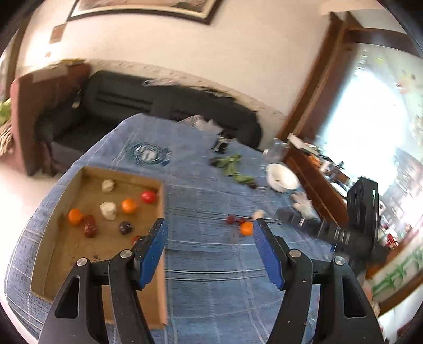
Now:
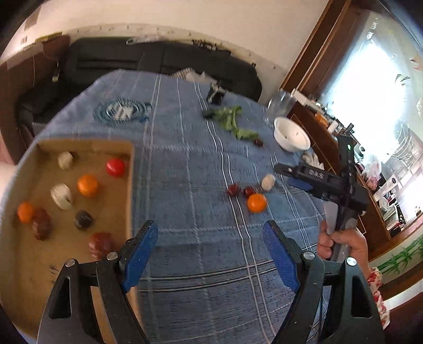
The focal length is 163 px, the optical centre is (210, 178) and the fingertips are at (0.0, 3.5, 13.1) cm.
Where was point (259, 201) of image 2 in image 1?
[250, 228]
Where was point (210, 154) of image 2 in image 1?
[215, 194]
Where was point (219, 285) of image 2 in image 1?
[218, 280]
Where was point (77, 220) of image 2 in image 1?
[122, 227]
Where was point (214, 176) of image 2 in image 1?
[218, 210]
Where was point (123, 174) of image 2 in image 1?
[153, 202]
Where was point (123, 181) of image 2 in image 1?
[153, 206]
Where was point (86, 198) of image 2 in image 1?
[127, 214]
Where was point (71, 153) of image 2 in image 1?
[113, 181]
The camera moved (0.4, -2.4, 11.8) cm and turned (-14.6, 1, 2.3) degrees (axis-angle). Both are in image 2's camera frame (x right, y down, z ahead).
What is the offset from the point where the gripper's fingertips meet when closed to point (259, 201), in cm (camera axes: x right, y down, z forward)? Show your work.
Match in image 1: (250, 228)
Lens distortion: too large to triangulate
Estimated depth ≈ 27.4 cm
Right of the camera ≈ 8.5 cm
Down from the camera ≈ 4.1 cm
Offset = (right, down, depth) - fingertips = (8.5, 4.1, 27.4) - (0.0, 3.5, 13.1) = (8.5, 0.6, 14.3) cm
Between the fingers? no
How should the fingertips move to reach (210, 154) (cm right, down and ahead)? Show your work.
Match in image 1: (215, 194)
Lens distortion: small
With the camera's turn undone = (215, 194) rotated by (14.6, -1, -2.3) degrees = (212, 152)
Disparity in x = 212 - 210 = 2 px, too small to triangulate
Estimated depth ≈ 32.5 cm
Right of the camera ≈ -0.2 cm
Down from the camera ≈ -4.7 cm
Offset = (right, down, depth) - fingertips = (-0.2, -4.7, 32.5) - (0.0, 3.5, 13.1) = (-0.2, -8.2, 19.4) cm
Between the fingers? no
